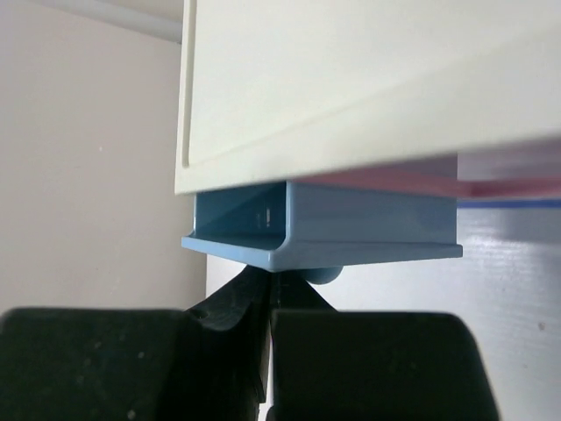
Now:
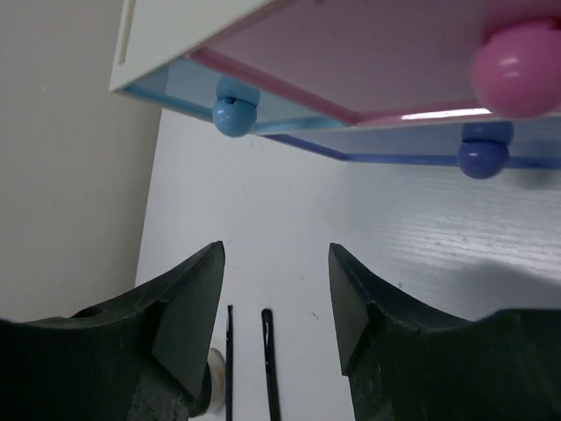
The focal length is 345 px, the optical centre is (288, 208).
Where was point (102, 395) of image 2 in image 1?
on the gripper
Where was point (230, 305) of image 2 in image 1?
hidden
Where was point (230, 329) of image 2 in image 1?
hidden
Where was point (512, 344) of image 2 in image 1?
on the gripper
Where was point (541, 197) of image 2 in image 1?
out of view
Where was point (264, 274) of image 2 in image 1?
hidden
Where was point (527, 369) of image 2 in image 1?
on the gripper
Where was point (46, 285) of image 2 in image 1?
hidden
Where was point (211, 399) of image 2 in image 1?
out of view
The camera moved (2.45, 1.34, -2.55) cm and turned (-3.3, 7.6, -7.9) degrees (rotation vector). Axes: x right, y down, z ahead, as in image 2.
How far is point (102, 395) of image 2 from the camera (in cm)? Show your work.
In image 1: it moves with the camera, so can't triangulate
Depth by eye ≈ 6.1 cm
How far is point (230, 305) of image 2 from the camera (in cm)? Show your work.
In image 1: hidden, so can't triangulate
Depth by eye ≈ 34.7 cm
